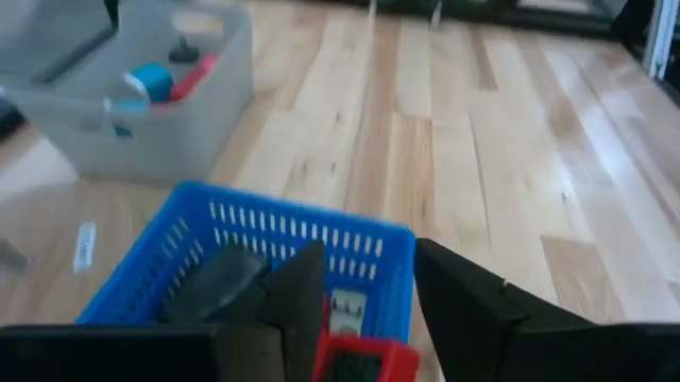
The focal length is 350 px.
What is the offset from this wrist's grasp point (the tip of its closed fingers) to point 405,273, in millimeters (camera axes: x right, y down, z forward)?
(25, 25, 81)

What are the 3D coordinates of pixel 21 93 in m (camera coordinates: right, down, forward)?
(-0.220, -0.069, 0.235)

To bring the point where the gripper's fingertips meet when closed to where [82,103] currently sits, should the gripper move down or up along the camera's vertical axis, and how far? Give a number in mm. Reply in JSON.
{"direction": "up", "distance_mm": 81}

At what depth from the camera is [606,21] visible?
59.1 cm

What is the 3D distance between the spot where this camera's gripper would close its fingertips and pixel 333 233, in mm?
110

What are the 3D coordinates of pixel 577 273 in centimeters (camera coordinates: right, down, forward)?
(18.2, 6.1, 26.4)

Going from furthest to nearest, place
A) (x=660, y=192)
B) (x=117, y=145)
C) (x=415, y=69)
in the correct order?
(x=415, y=69) > (x=660, y=192) > (x=117, y=145)

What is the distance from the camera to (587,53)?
548 millimetres

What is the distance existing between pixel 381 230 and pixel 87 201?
20.4 cm

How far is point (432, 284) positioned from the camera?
0.09m

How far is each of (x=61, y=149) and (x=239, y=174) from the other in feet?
0.45

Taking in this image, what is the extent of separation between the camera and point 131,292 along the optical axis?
179mm

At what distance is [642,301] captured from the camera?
0.825 ft

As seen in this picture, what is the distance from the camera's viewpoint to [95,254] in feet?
0.69

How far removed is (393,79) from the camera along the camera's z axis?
447mm

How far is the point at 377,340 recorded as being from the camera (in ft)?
0.51

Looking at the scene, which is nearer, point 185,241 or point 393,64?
point 185,241

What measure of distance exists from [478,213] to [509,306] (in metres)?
0.25

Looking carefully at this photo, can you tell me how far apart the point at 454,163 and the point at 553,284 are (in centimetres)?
13.8

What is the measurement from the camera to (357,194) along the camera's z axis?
30.5 cm

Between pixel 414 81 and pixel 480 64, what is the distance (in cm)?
12.1

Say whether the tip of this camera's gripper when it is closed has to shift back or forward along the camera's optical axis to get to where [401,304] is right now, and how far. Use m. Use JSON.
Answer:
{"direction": "forward", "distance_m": 0.070}

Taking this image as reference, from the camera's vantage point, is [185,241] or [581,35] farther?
[581,35]

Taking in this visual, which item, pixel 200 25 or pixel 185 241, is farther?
pixel 200 25

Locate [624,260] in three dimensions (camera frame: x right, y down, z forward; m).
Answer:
(0.228, 0.053, 0.275)

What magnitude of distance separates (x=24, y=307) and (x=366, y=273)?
0.19 metres

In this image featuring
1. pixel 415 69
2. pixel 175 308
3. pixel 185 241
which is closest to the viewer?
pixel 175 308
